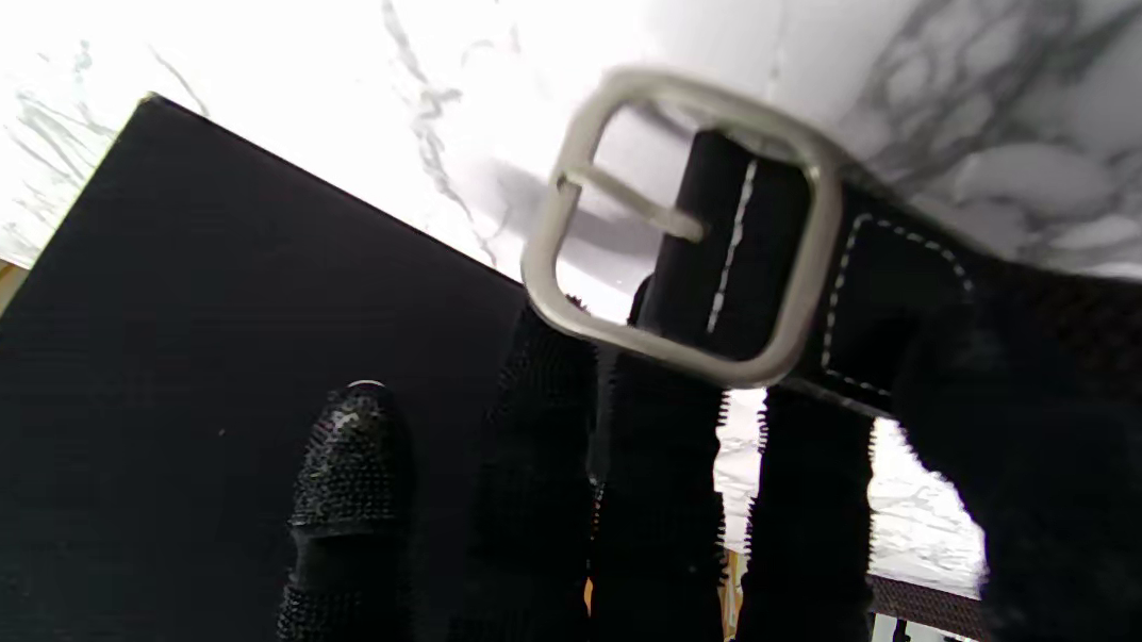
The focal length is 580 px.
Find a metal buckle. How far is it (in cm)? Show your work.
Pixel: (635, 85)
Opposite edges: (552, 179), (826, 272)
Span in the image = sqrt((826 - 552)^2 + (272 - 179)^2) = 289 px
Actual span ≈ 4.5 cm
Distance = focal length * actual span / span in the image = 580 * 4.5 / 289 = 9.0 cm
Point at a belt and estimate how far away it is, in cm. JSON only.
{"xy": [758, 317], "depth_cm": 8.9}
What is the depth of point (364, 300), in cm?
14.8
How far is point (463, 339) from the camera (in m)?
0.160
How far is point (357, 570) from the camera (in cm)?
9.1
